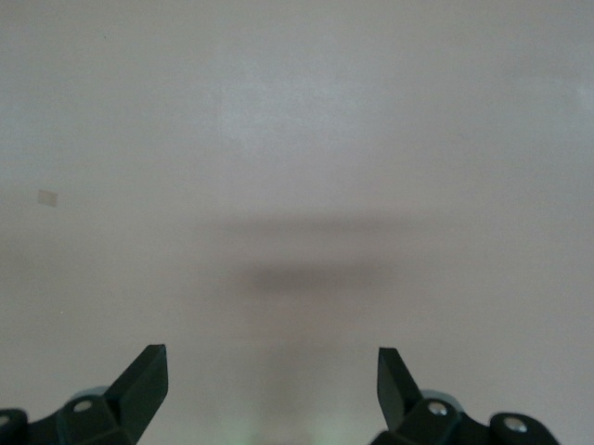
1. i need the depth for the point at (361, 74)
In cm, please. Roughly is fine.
About 54 centimetres from the camera.
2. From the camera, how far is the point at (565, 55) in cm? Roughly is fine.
The depth is 53 centimetres.
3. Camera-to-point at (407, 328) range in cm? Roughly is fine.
Maybe 62 centimetres.
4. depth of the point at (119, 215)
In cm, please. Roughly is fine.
The depth is 57 centimetres.
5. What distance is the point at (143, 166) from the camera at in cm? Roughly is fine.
Around 56 centimetres.
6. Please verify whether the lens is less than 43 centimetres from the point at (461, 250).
No.
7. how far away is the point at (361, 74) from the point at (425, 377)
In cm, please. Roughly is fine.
It's about 52 centimetres.
